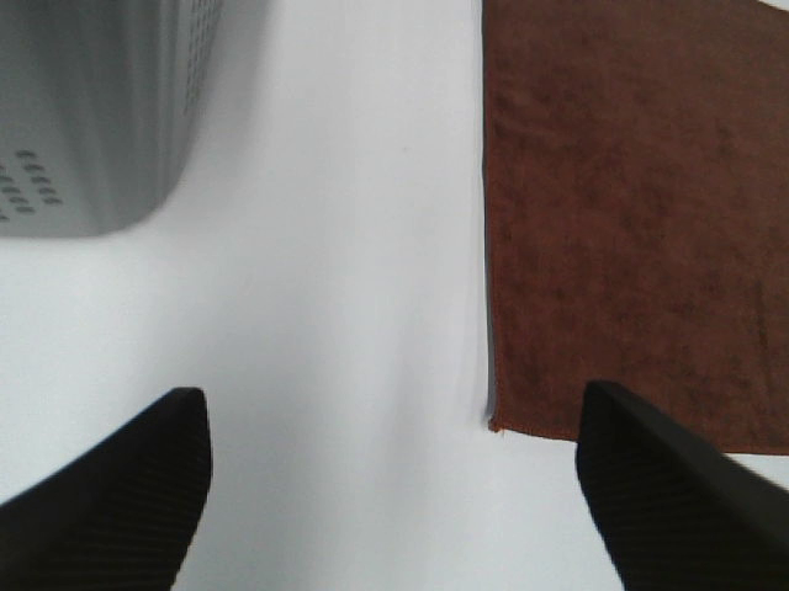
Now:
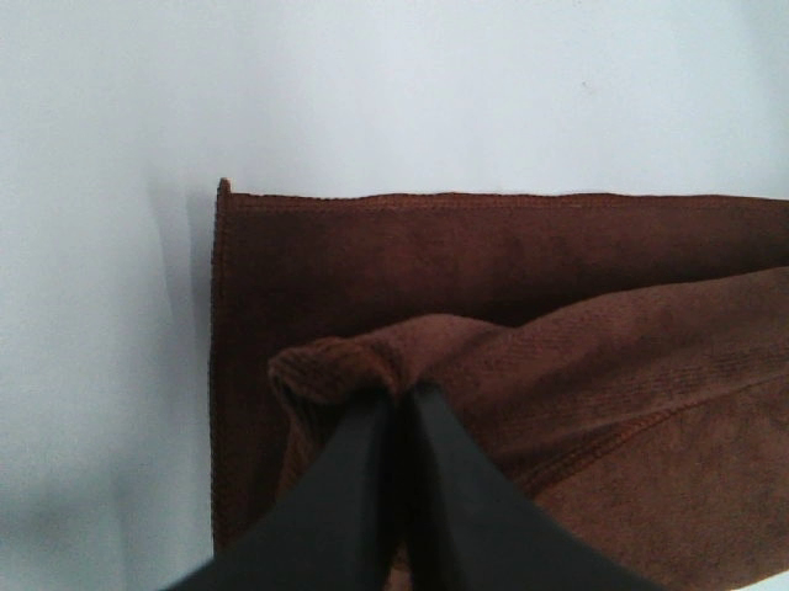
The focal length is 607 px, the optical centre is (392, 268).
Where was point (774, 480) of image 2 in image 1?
out of view
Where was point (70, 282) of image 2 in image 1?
[455, 77]
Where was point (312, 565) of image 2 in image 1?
on the gripper
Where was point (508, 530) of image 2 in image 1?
on the gripper
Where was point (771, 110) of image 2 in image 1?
out of view
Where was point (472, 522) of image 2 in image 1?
on the gripper
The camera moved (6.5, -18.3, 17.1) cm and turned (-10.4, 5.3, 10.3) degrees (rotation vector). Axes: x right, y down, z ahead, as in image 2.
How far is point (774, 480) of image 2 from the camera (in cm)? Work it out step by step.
In image 1: out of view, so can't triangulate
Depth by eye ≈ 24.1 cm
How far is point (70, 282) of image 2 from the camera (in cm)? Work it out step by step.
In image 1: (455, 77)
Lens distortion: small
Corrected for the turn = (455, 77) rotated by (10.4, -5.3, -10.3) degrees = (353, -56)
Parallax in y = -56 − 282 = -338 px
Pixels from centre = -56 − 268 = -324 px
Depth = (focal length × move down − pixels from centre × move ahead) / parallax = (607 × (-18.3) − (-324) × 17.1) / (-338) = (-11108.1 − (-5540.4)) / (-338) = -5567.7 / (-338) = 16.5 cm
